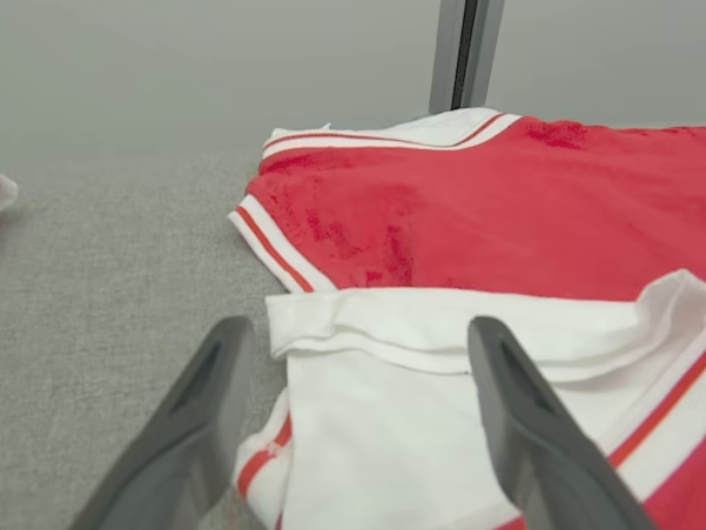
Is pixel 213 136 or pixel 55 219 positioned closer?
pixel 55 219

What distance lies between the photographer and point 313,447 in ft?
0.478

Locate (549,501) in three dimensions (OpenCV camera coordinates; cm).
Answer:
(2.5, 3.0, 6.8)

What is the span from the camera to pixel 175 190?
307mm

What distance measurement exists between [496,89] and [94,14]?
45.1cm

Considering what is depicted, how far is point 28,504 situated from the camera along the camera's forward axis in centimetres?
14.6

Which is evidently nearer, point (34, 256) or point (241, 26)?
point (34, 256)

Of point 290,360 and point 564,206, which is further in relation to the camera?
point 564,206

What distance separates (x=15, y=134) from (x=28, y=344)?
0.542 m

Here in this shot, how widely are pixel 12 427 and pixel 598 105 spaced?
2.523ft

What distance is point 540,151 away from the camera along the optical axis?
317 millimetres

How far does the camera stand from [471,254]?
22.3 cm

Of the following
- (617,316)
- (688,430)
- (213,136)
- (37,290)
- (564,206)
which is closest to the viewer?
(688,430)

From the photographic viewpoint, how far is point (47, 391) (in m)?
0.178

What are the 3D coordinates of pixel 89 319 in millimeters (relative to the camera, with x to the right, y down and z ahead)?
(-95, 20, 209)

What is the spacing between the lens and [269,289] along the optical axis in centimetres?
22.1

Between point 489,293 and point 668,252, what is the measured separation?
0.090m

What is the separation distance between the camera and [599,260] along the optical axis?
22.7 centimetres

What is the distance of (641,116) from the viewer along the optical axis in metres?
0.771

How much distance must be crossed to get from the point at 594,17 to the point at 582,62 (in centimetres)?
5.2

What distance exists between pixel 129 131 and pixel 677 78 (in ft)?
2.242

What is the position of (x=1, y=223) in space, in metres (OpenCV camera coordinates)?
(-0.163, -0.019, 0.274)

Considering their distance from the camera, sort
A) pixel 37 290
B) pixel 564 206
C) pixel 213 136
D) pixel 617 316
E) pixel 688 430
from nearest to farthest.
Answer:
pixel 688 430 → pixel 617 316 → pixel 37 290 → pixel 564 206 → pixel 213 136
